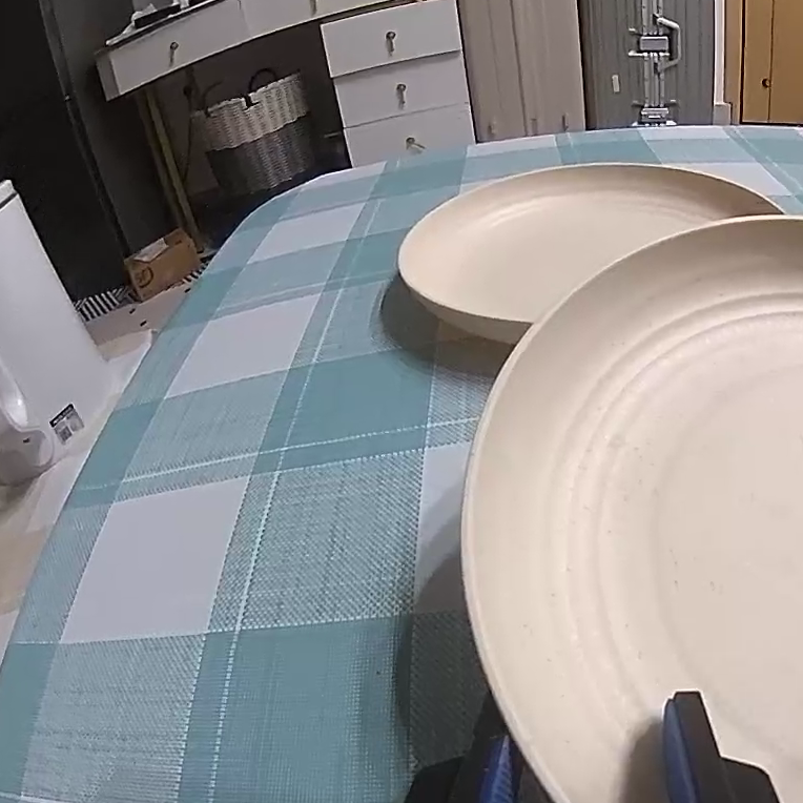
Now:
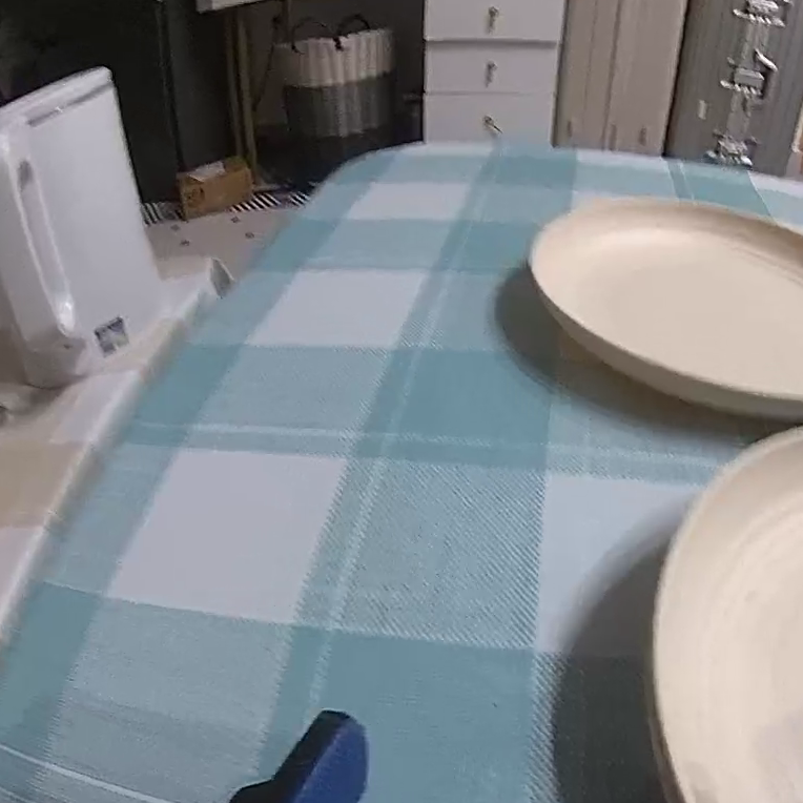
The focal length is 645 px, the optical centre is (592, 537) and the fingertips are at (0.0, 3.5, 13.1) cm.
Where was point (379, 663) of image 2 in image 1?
[277, 652]
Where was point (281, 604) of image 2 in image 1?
[196, 618]
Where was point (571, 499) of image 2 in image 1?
[447, 468]
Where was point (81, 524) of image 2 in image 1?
[36, 589]
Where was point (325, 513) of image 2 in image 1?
[231, 529]
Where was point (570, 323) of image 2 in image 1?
[438, 306]
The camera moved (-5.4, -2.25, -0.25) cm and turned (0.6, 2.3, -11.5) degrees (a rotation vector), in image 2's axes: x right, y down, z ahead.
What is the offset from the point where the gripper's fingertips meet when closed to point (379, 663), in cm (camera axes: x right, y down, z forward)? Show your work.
In image 1: (277, 652)
Lens distortion: too large to triangulate
Depth by eye ≈ 20.0 cm
Right of the camera ≈ -7.0 cm
Down from the camera ≈ 4.1 cm
Offset = (right, down, depth) - fingertips = (-7.0, 4.1, 20.0) - (0.0, 3.5, 13.1) = (-7.0, 0.6, 6.9) cm
Would the fingertips close on that exact spot? no
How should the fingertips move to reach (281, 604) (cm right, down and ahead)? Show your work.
In image 1: (196, 618)
Lens distortion: too large to triangulate
Depth by eye ≈ 20.9 cm
Right of the camera ≈ -11.1 cm
Down from the camera ≈ 2.4 cm
Offset = (right, down, depth) - fingertips = (-11.1, 2.4, 20.9) - (0.0, 3.5, 13.1) = (-11.1, -1.1, 7.8) cm
Would the fingertips close on that exact spot? no
